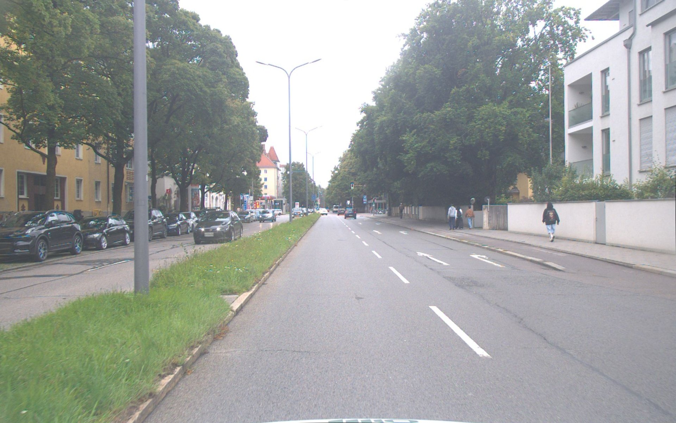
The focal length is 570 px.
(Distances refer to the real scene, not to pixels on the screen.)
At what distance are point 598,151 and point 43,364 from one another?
30132 millimetres

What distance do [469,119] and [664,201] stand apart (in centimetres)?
2507

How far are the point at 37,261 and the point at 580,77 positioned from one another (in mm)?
28014

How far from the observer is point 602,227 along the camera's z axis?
73.5 feet

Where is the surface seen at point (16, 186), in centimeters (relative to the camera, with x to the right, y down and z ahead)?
(-2029, -126, 3523)

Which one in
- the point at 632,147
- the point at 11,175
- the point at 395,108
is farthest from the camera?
the point at 395,108

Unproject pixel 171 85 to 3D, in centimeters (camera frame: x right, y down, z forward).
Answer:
(-902, -612, 2981)

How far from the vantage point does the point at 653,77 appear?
2363 centimetres

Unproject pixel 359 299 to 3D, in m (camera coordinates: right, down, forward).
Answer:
(0.27, 1.49, 9.79)

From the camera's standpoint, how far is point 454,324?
7.69 m

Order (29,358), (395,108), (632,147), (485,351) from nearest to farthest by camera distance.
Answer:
(29,358), (485,351), (632,147), (395,108)

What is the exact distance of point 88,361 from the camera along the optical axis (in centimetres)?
434

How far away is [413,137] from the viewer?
42285mm

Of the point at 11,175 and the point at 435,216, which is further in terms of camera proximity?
the point at 435,216

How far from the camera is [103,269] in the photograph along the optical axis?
623 inches

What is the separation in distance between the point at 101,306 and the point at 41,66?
17.3 metres

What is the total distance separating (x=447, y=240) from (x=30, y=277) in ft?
64.6

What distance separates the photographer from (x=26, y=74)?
1891 cm

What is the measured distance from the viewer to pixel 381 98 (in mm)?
51902

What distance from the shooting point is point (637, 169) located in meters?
26.0

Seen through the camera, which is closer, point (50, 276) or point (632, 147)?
point (50, 276)

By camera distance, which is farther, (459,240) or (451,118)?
(451,118)

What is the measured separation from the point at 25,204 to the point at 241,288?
33.0 m
